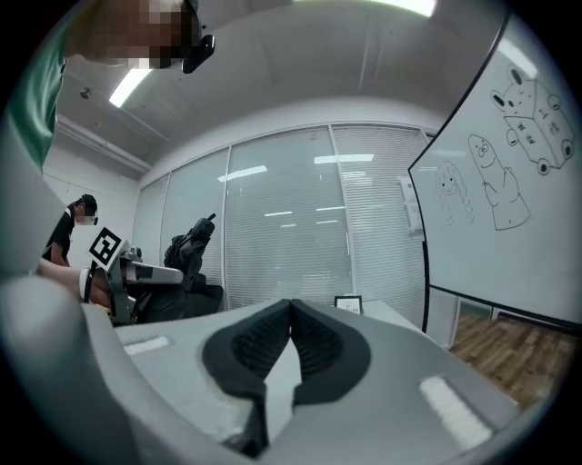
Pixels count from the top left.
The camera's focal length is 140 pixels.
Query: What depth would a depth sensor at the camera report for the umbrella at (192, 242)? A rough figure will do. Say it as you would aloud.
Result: twenty-three centimetres
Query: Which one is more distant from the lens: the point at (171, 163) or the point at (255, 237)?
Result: the point at (171, 163)
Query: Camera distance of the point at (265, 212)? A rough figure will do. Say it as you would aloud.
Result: one hundred eighteen centimetres
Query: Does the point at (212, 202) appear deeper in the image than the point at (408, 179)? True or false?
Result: true
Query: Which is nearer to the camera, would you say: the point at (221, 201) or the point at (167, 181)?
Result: the point at (221, 201)
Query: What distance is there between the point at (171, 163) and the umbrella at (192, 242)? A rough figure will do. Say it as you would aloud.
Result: two hundred forty-eight centimetres
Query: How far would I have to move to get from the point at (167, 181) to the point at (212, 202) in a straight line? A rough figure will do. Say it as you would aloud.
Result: one hundred fourteen centimetres
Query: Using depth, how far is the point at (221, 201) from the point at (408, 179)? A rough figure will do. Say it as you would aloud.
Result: one hundred eighty-two centimetres
